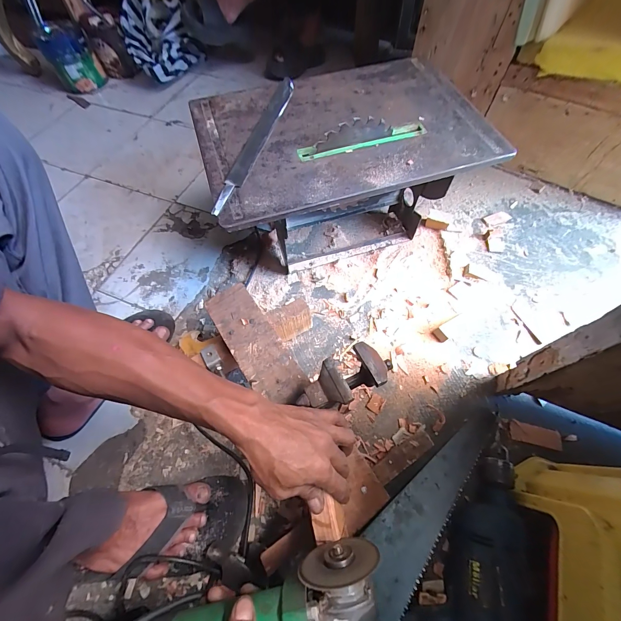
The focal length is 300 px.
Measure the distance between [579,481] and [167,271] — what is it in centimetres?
80.5

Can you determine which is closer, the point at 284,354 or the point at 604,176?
the point at 284,354

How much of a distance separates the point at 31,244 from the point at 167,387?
24.4 cm

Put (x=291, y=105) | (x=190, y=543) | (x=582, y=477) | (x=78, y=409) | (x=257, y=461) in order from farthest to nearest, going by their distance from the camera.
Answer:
(x=291, y=105)
(x=78, y=409)
(x=190, y=543)
(x=582, y=477)
(x=257, y=461)

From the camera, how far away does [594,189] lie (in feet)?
2.481

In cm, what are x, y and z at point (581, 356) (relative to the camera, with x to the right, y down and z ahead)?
(33.9, 5.8, 37.7)

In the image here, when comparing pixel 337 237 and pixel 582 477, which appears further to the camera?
pixel 337 237

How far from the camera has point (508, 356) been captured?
22.90 inches

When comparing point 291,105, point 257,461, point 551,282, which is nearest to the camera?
point 257,461

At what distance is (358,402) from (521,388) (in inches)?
10.34

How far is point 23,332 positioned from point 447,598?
1.865ft

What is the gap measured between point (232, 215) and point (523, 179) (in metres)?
0.816

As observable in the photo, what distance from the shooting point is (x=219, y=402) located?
0.298 meters

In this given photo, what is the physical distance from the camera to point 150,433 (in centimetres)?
53.2

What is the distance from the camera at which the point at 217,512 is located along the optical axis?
17.97 inches

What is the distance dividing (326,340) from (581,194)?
2.564ft

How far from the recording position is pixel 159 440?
0.526 m

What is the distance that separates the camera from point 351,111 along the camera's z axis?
0.580 meters

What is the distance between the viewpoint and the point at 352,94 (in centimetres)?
58.7

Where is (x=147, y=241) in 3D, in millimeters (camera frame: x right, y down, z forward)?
(-395, -168, 726)

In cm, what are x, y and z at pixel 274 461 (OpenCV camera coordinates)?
(-3.5, 14.7, 29.3)

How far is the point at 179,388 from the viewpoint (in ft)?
0.966
